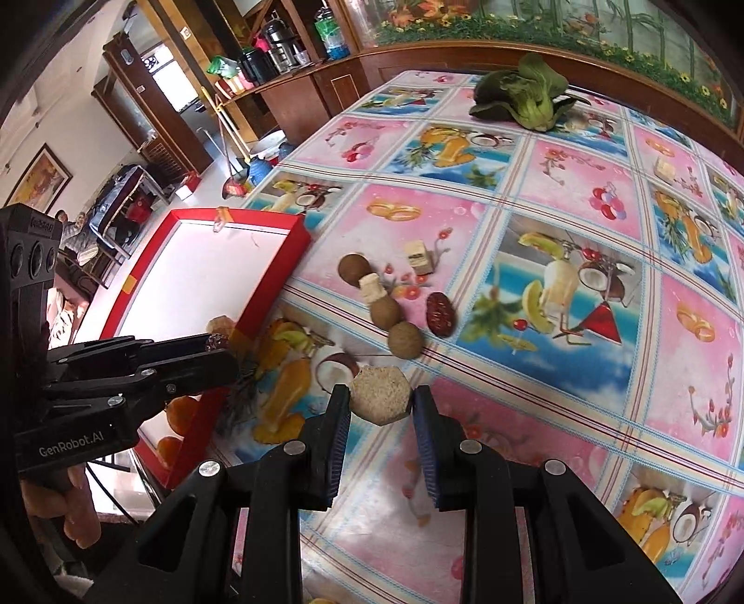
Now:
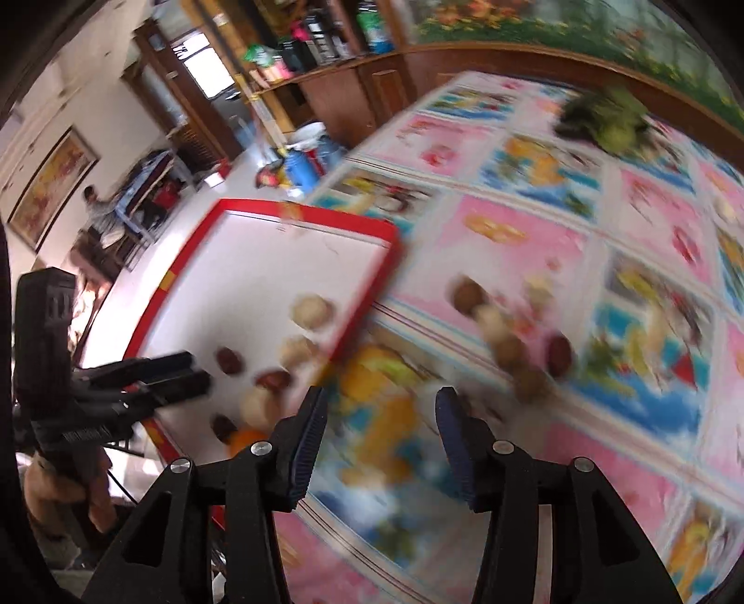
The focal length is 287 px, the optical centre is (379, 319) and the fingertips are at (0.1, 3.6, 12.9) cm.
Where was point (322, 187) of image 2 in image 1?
[254, 191]
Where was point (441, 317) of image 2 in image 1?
[335, 290]
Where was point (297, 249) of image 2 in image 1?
[229, 246]
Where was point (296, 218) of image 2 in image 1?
[227, 220]
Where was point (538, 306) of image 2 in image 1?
[424, 272]
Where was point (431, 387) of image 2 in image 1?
[324, 351]
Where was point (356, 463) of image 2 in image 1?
[263, 421]
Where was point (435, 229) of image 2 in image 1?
[341, 216]
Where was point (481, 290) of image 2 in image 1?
[372, 263]
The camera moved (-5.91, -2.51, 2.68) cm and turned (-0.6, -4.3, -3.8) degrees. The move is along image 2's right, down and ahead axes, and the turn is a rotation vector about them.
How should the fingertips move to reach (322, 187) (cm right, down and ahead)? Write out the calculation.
In image 1: (254, 191)
Lens distortion: too large to triangulate
Depth by eye ≈ 30.1 cm
Right of the camera ≈ -6.7 cm
Down from the camera ≈ -15.4 cm
Offset = (right, down, depth) - fingertips = (-6.7, -15.4, 30.1) - (0.1, 3.6, 12.9) = (-6.8, -19.0, 17.2) cm
Is that point where the fingertips would close? no
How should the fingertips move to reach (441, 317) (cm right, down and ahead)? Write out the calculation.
In image 1: (335, 290)
Lens distortion: small
Corrected for the turn = (335, 290) rotated by (0.6, 4.3, 3.8) degrees = (359, 285)
Disparity in x = 359 - 441 = -82 px
Pixels from centre = 359 - 379 = -20 px
Depth = (focal length · move right - pixels from centre · move ahead) / disparity = (287 · (-5.91) - (-20) · 2.68) / (-82) = (-1696.17 - (-53.6)) / (-82) = -1642.57 / (-82) = 20.0 cm
Right of the camera = (x - centre x) · depth / focal length = (441 - 379) · 20.0 / 287 = 4.3 cm
Down from the camera = (y - centre y) · depth / focal length = (317 - 319) · 20.0 / 287 = -0.1 cm
Offset = (right, down, depth) - fingertips = (4.3, -0.1, 20.0) - (0.1, 3.6, 12.9) = (4.2, -3.7, 7.1) cm
Is that point where the fingertips would close? no
